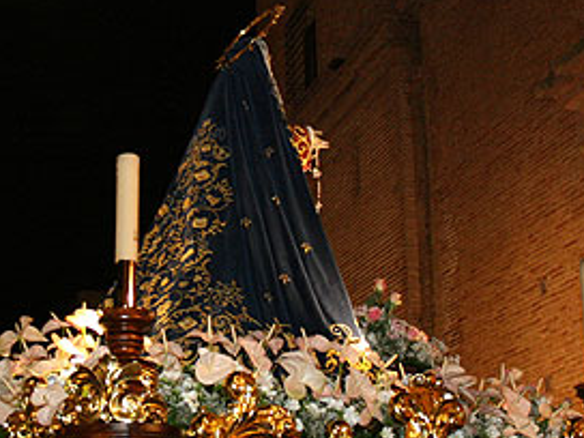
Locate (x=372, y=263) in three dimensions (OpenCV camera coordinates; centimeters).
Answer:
(105, 57, 1798)

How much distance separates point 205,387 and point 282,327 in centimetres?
80

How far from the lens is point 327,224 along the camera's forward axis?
19.7m

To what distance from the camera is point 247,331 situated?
493cm

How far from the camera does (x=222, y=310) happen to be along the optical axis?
504 centimetres

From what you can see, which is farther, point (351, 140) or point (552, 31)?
point (351, 140)

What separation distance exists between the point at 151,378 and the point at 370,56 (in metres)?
14.7

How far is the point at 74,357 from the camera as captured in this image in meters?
4.28

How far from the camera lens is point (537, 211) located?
13636mm

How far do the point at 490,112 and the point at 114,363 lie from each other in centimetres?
1156

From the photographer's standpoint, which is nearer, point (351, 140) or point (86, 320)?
point (86, 320)

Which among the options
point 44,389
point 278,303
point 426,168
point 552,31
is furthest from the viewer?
point 426,168

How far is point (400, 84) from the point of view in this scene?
57.4 feet

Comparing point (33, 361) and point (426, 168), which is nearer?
point (33, 361)

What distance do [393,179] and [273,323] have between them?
12.5m

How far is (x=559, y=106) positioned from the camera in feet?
43.4

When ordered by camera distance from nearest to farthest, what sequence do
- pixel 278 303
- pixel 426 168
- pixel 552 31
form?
pixel 278 303, pixel 552 31, pixel 426 168

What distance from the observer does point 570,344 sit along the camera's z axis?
12.8m

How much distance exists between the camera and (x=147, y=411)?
3.85m

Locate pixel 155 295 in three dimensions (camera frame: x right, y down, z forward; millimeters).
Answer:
(-518, 289, 5201)

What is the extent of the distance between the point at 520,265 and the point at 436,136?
3149mm

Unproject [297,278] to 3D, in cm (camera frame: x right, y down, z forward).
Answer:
(2, 22, 521)

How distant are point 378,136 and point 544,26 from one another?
4.58 meters
